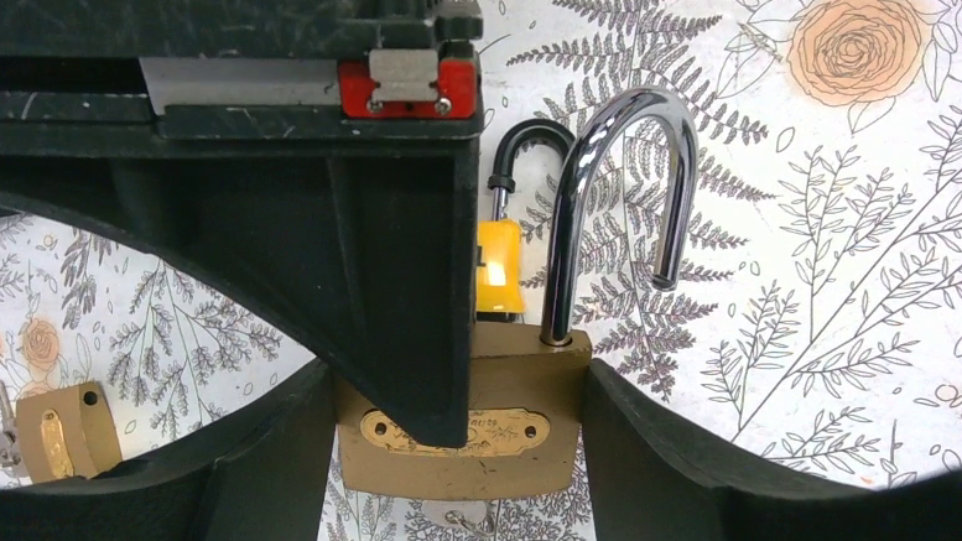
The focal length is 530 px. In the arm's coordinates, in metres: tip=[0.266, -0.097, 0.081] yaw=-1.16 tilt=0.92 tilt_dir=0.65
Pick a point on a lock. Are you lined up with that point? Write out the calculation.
Lock: pixel (500, 301)
Where the gripper would land if lowered vertically: (461, 367)
Error right in the image: about 0.002 m
Error up in the image: about 0.019 m
Image right, in the arm's axes = (cos(yaw), sin(yaw)) = (cos(-1.16), sin(-1.16)) = (0.399, -0.917)
Image up, in the arm's axes = (-sin(yaw), cos(yaw)) = (0.917, 0.399)
Move = error right * image right + error up * image up = 0.002 * (0.399, -0.917) + 0.019 * (0.917, 0.399) = (0.018, 0.006) m
Target = tip + move = (0.266, -0.097) + (0.018, 0.006) = (0.284, -0.091) m
Length of the move = sqrt(0.018^2 + 0.006^2) = 0.019 m
Lined up (within 0.02 m)? 0.019 < 0.02, so yes
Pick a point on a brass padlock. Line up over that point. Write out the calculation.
Brass padlock: pixel (530, 359)
Where the gripper would land if lowered vertically: (461, 367)
Error right in the image: about 0.022 m
Error up in the image: about 0.003 m
Image right, in the arm's axes = (cos(yaw), sin(yaw)) = (cos(-1.16), sin(-1.16)) = (0.399, -0.917)
Image up, in the arm's axes = (-sin(yaw), cos(yaw)) = (0.917, 0.399)
Move = error right * image right + error up * image up = 0.022 * (0.399, -0.917) + 0.003 * (0.917, 0.399) = (0.012, -0.019) m
Target = tip + move = (0.266, -0.097) + (0.012, -0.019) = (0.278, -0.116) m
Length of the move = sqrt(0.012^2 + (-0.019)^2) = 0.022 m
Lined up before the move (within 0.02 m)? 0.022 >= 0.02, so no
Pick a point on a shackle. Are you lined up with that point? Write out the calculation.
Shackle: pixel (646, 102)
Where the gripper would land if lowered vertically: (461, 367)
Error right in the image: about 0.049 m
Error up in the image: about 0.064 m
Image right, in the arm's axes = (cos(yaw), sin(yaw)) = (cos(-1.16), sin(-1.16)) = (0.399, -0.917)
Image up, in the arm's axes = (-sin(yaw), cos(yaw)) = (0.917, 0.399)
Move = error right * image right + error up * image up = 0.049 * (0.399, -0.917) + 0.064 * (0.917, 0.399) = (0.078, -0.019) m
Target = tip + move = (0.266, -0.097) + (0.078, -0.019) = (0.344, -0.116) m
Length of the move = sqrt(0.078^2 + (-0.019)^2) = 0.080 m
Lined up (within 0.02 m)? 0.080 >= 0.02, so no
